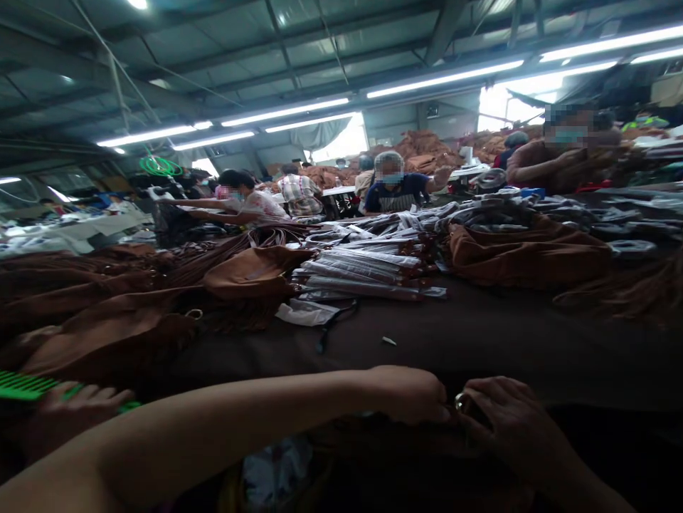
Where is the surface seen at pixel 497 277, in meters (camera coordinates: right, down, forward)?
(0.360, 0.065, 0.479)

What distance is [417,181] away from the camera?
1.402 metres

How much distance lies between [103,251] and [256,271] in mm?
684

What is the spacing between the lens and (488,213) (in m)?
0.680

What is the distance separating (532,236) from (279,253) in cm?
77.9

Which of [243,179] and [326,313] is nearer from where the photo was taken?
[326,313]

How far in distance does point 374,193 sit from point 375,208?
0.127 m

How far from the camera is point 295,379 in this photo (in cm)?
22.7

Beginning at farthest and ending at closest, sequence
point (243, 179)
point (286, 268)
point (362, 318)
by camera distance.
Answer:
point (243, 179) → point (286, 268) → point (362, 318)

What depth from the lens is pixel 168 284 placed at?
0.883 metres

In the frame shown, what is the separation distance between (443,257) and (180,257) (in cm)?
118.0

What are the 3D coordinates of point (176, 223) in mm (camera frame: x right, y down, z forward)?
(-1238, -326, 1815)

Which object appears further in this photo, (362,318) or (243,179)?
(243,179)

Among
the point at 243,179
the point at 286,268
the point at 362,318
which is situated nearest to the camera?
the point at 362,318

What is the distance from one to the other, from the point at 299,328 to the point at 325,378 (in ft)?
0.975

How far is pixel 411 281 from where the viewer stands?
53.3 cm

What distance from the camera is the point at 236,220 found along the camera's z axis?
1726 millimetres

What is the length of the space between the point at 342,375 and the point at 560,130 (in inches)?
72.26

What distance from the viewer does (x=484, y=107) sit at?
6454 mm

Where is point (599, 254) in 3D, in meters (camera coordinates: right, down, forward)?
(0.568, -0.005, 0.433)

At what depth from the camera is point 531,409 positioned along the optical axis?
238 mm

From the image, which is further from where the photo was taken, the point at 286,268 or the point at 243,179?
the point at 243,179

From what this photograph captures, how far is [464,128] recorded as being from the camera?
706.9cm
